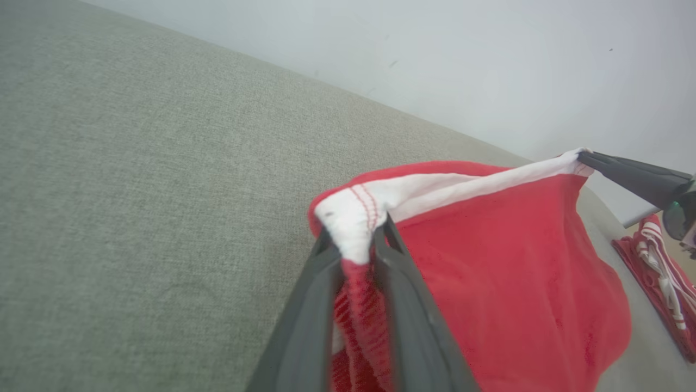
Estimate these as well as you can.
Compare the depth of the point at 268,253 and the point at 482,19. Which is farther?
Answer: The point at 482,19.
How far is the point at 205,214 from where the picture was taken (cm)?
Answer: 14.1 cm.
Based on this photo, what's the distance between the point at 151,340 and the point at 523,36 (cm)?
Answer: 65.1 cm.
